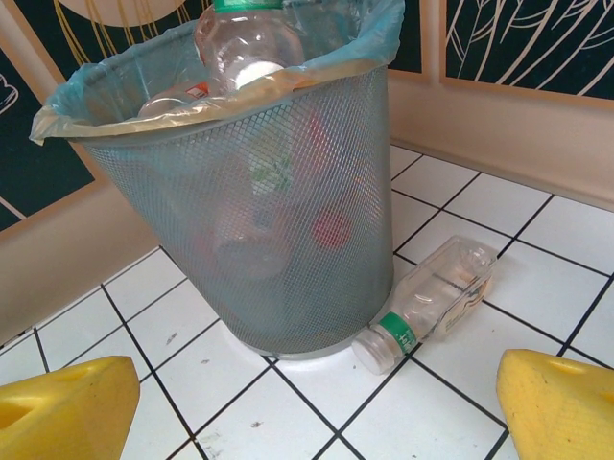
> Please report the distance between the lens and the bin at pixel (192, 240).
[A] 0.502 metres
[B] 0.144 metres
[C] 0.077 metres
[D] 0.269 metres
[D]
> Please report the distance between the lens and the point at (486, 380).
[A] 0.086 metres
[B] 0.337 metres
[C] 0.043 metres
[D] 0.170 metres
[B]
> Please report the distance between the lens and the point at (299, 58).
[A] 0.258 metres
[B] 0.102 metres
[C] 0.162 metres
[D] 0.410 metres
[A]
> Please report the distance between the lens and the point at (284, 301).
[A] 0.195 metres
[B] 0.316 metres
[B]
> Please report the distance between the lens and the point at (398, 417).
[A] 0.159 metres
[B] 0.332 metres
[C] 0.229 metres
[B]
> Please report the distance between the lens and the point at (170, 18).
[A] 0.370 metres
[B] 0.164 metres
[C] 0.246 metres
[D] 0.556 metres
[D]
